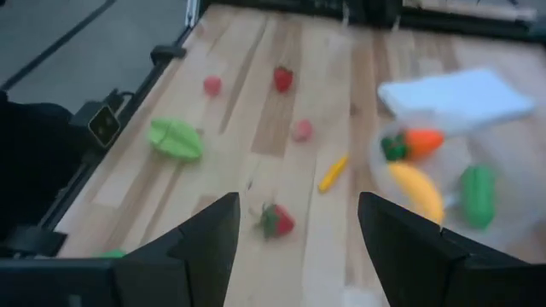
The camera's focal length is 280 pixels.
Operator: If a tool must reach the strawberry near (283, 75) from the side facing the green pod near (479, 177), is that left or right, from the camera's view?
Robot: Right
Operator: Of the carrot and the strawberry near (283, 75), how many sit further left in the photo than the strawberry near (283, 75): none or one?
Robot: None
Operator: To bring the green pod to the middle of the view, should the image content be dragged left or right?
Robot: Left
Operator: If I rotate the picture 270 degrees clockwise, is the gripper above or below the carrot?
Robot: Below
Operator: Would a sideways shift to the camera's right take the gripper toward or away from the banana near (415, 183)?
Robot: Toward
